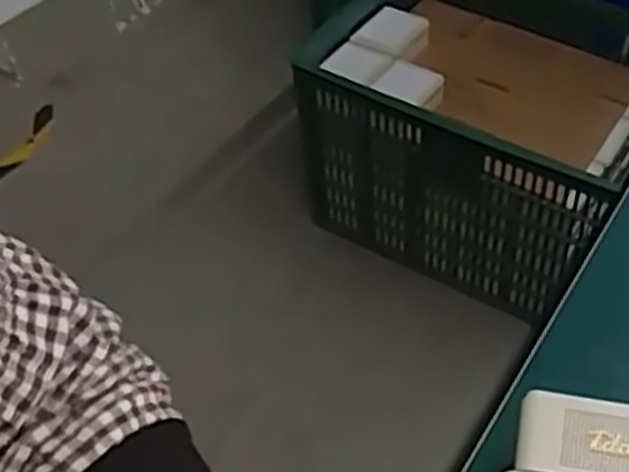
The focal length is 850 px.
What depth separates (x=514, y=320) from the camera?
1583mm

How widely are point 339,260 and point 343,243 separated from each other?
0.040 meters

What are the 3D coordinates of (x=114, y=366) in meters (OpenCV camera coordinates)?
(-0.083, 0.055, 0.380)

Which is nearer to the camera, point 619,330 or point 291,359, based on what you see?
point 619,330

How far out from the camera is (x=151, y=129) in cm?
211.6

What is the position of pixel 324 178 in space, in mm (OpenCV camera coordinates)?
(22, -115, 1698)

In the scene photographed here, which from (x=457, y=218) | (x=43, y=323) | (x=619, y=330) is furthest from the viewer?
(x=457, y=218)

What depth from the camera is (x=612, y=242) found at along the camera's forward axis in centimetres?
72.1

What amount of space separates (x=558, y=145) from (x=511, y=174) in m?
0.321

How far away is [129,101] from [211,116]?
20.9cm

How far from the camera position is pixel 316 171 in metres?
1.712

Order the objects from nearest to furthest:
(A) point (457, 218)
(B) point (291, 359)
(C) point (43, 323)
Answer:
(C) point (43, 323) < (A) point (457, 218) < (B) point (291, 359)

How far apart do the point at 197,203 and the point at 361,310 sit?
0.448 meters

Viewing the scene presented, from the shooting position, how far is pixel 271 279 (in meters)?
1.890

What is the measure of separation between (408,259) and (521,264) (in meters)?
0.259

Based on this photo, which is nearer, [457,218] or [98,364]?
[98,364]

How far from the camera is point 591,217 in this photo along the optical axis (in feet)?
4.408

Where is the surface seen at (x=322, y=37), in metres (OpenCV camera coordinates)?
(0.019, -0.382, 1.649)

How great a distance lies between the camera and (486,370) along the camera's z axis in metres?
1.658

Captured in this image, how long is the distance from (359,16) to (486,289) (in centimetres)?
60.6

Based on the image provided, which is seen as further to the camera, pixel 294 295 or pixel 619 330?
pixel 294 295

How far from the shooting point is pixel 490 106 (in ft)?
5.416

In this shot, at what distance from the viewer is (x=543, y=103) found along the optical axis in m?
1.663
